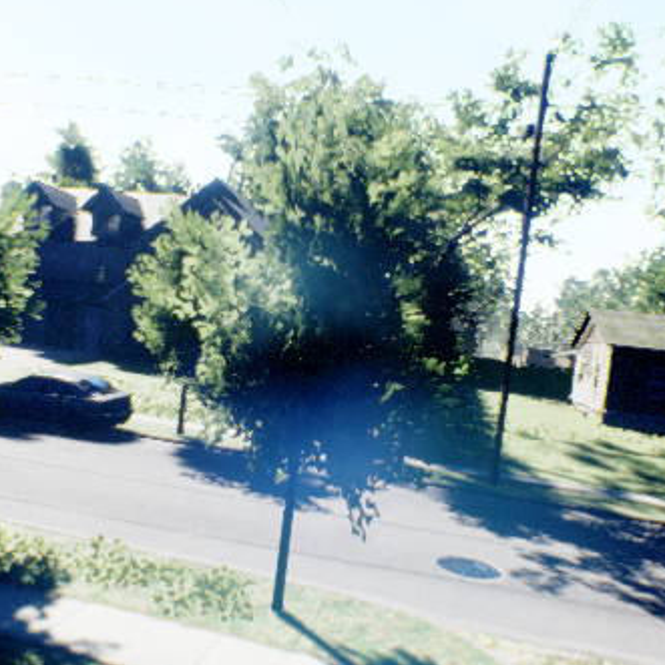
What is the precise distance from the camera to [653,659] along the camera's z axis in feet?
27.6

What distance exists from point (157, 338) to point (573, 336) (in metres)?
31.8

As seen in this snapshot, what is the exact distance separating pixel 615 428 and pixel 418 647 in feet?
93.3

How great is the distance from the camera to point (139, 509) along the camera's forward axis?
39.7ft

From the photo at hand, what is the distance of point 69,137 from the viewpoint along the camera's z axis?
73.7m

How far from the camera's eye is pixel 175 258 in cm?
1965

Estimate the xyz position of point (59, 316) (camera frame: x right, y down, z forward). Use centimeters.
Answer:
(-1774, -97, 4076)

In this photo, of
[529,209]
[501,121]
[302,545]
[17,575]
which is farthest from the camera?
[501,121]

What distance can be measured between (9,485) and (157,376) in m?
19.1

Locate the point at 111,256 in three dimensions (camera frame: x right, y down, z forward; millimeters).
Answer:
(-14054, -4748, 40177)

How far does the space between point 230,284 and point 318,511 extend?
783cm

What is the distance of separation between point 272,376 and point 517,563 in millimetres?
7146

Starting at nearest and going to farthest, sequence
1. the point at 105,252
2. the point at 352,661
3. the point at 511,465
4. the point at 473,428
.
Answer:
the point at 352,661, the point at 511,465, the point at 473,428, the point at 105,252

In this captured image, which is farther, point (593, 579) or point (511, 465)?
point (511, 465)

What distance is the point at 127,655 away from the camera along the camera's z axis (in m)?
6.61

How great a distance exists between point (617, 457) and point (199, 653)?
21283 millimetres

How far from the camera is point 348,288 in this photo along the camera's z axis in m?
7.76

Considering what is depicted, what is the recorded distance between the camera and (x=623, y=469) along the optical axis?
23.2 metres

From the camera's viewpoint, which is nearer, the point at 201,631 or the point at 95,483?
the point at 201,631

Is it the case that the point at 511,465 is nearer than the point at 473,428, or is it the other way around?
the point at 511,465

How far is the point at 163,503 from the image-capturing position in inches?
499

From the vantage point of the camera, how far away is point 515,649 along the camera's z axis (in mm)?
8168

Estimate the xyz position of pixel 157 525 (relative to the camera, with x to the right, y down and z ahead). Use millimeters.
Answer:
(-3176, 3495, 11303)
